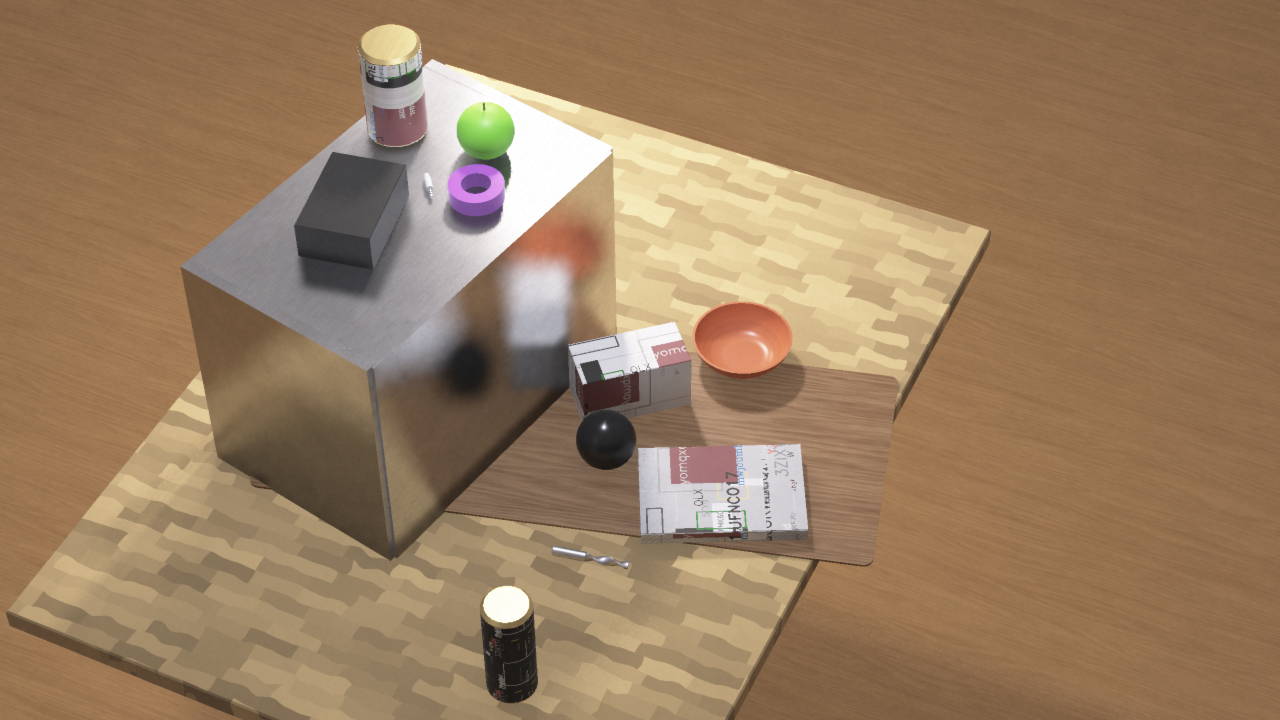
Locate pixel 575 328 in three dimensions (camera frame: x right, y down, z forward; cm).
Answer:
(-7.2, -3.5, 283.0)

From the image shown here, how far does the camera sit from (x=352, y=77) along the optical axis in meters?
4.481

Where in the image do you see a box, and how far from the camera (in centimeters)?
[631,372], 279.9 centimeters

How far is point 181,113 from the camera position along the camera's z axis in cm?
441.8

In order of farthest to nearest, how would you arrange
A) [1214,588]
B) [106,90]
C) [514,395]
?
[106,90]
[1214,588]
[514,395]

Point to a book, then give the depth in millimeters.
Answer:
(722,494), 2751 millimeters

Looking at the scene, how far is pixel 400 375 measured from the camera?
2.551m

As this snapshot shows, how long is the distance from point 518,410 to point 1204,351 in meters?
1.585

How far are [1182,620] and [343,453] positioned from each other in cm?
151.0

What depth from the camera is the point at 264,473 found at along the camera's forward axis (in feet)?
9.095

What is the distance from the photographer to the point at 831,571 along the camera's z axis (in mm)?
3708

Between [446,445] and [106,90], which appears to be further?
[106,90]

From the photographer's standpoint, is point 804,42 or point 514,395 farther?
point 804,42

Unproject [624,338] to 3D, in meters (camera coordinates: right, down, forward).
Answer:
(-0.017, -0.024, 2.835)

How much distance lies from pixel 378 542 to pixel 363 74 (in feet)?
1.632

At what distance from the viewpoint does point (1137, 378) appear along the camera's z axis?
3968 millimetres

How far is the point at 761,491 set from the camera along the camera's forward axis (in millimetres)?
2754

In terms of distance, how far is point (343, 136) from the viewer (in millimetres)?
2739

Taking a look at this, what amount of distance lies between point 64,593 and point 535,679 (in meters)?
0.522
